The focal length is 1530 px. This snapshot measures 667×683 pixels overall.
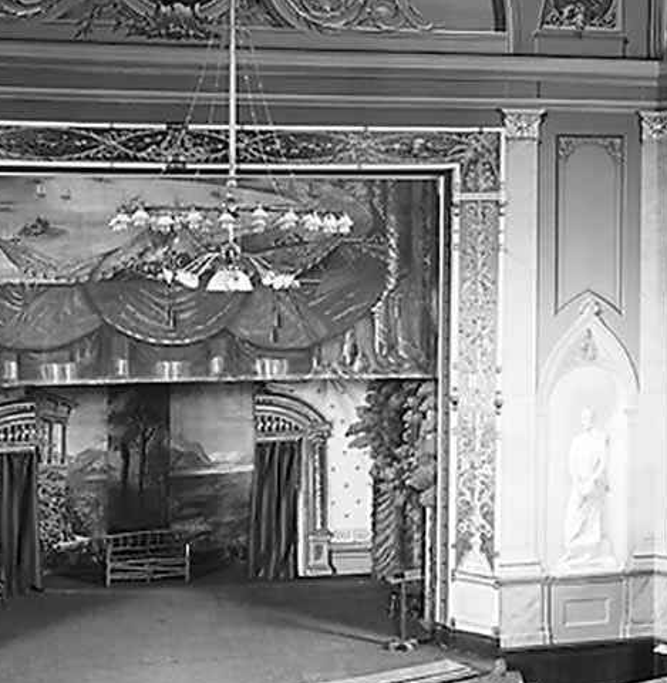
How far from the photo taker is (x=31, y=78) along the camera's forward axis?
10.8 metres

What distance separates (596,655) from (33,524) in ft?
15.0

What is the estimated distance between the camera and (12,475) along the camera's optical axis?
12.3 metres

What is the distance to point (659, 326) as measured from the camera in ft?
38.7

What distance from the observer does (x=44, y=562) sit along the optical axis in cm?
1254

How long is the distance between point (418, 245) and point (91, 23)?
2.92 m

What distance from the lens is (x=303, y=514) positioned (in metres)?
12.8

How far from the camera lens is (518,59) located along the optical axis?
37.3 feet

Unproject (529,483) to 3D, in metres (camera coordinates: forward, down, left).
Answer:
(11.64, 1.08, -1.49)

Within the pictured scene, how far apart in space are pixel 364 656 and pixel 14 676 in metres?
2.48

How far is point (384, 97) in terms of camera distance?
1130 cm

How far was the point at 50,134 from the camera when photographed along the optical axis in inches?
428

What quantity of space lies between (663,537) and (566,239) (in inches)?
96.0

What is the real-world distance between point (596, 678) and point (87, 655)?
12.6 feet

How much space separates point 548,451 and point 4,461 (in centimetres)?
426

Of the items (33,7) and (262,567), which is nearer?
(33,7)

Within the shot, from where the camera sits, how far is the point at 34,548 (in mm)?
12470

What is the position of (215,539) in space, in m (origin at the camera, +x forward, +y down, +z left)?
(12.81, 1.64, 0.97)

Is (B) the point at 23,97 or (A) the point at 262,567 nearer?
(B) the point at 23,97

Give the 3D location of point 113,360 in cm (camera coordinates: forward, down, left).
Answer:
(1134, 14, 162)
